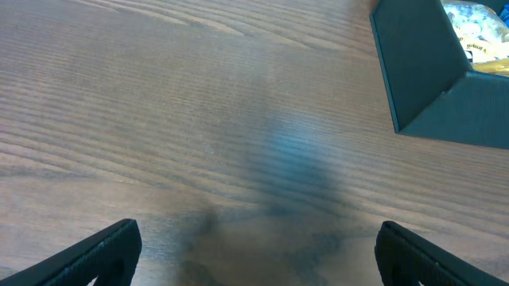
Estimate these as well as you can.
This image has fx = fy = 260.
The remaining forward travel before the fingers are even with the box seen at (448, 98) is 12 cm.
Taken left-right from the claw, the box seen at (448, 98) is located 15 cm to the right.
